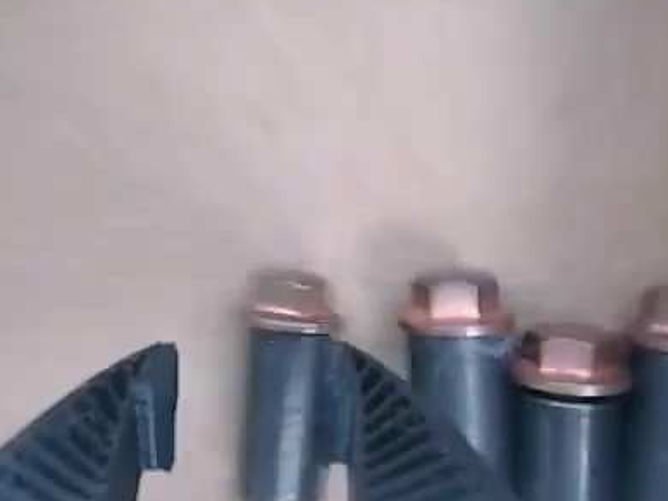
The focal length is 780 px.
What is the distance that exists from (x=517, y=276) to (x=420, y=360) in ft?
0.085

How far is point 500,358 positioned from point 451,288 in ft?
0.049

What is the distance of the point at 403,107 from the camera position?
0.507 feet

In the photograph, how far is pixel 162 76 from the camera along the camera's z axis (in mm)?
160

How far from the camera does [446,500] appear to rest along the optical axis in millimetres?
95

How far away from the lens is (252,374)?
0.473 ft

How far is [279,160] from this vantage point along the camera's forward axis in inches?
6.25

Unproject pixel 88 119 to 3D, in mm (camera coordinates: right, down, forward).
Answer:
(-52, -28, 163)

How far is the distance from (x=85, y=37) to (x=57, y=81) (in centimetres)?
1.1

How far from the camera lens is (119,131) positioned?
162mm

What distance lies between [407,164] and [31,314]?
8.8 cm

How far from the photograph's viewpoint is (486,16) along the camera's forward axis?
151mm

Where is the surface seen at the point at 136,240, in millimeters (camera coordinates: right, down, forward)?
(-42, -2, 164)

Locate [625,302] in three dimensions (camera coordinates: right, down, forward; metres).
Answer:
(0.054, 0.010, 0.153)

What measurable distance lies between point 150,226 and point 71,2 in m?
0.051

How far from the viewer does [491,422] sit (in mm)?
146

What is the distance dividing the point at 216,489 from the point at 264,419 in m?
0.036

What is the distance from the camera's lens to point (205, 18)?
0.157 m
